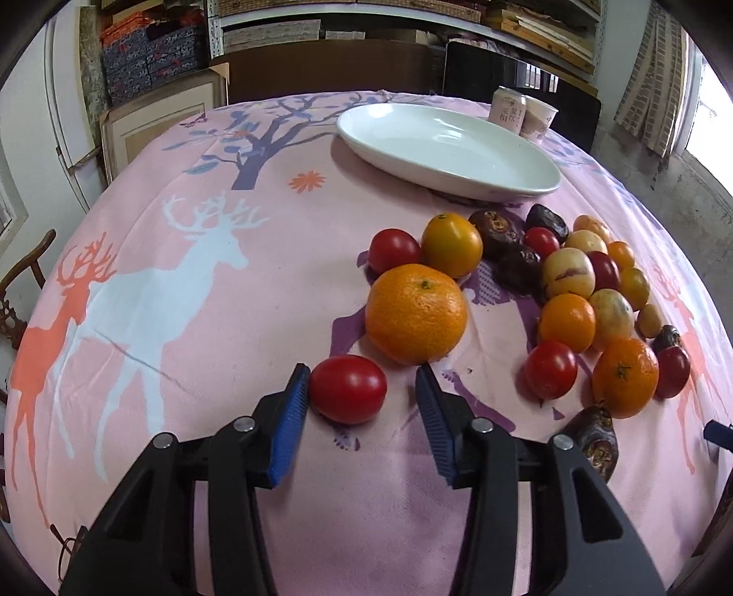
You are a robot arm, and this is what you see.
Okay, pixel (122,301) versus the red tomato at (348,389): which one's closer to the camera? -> red tomato at (348,389)
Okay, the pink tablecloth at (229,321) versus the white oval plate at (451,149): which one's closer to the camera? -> pink tablecloth
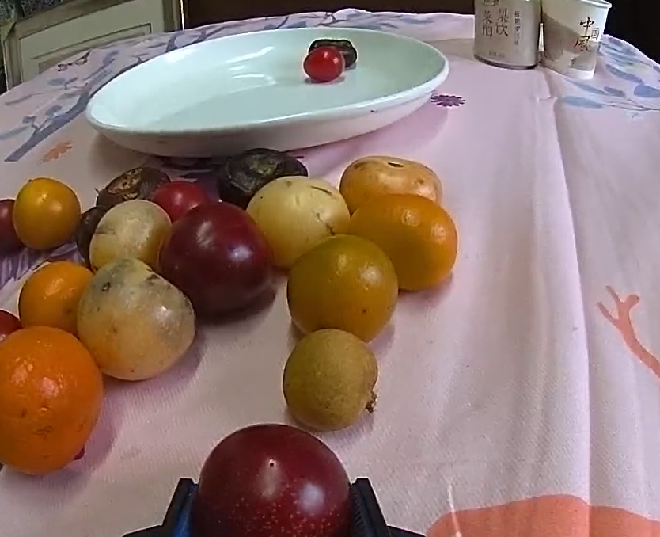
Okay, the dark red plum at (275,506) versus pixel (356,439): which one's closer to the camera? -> dark red plum at (275,506)
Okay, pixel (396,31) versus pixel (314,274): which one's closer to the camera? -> pixel (314,274)
